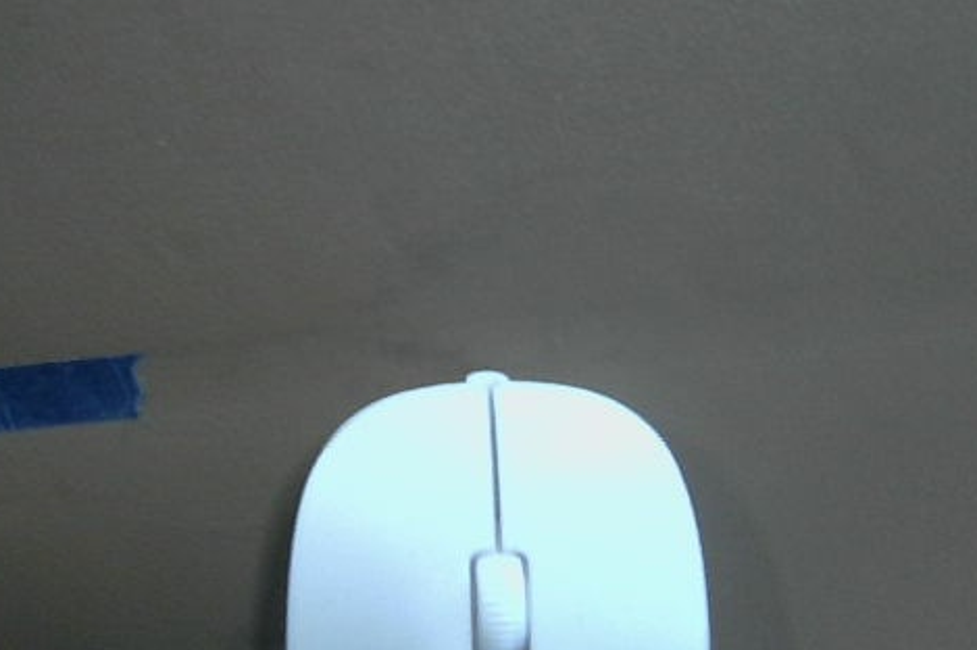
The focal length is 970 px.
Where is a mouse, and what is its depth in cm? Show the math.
Location: (494, 559)
Endpoints: (292, 543), (698, 543)
Span in pixels = 698 - 292 = 406 px
Physical span ≈ 5.3 cm
Distance from the camera = focal length × physical span / span in pixels = 970 × 5.3 / 406 = 12.7 cm
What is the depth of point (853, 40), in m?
0.134
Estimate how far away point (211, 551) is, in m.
0.148
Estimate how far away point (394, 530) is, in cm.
12.5
